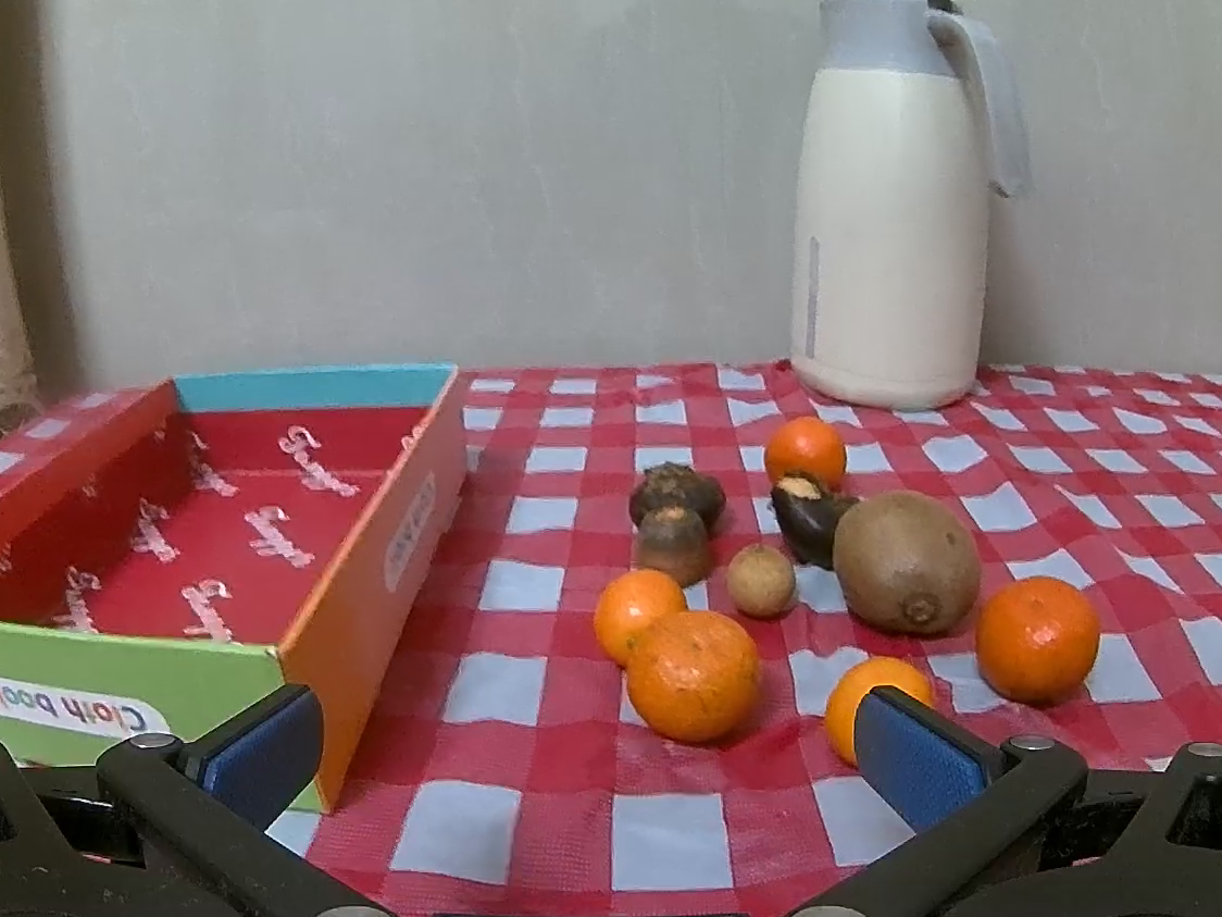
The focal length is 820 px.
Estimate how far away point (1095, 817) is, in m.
0.079
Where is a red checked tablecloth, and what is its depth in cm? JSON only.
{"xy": [571, 845], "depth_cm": 19.9}
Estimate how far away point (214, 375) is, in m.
0.401
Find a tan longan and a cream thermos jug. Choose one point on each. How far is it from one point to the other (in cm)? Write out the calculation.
Tan longan: pixel (761, 581), depth ≈ 28.5 cm
Cream thermos jug: pixel (892, 203), depth ≈ 43.4 cm
Difference across the image ≈ 23.3 cm
Depth difference = 43.4 − 28.5 = 14.9 cm
Total distance = √(difference across the image² + depth difference²) = √(23.3² + 14.9²) = 27.7 cm
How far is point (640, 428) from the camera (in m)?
0.468
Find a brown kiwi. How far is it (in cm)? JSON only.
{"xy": [908, 562], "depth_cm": 26.1}
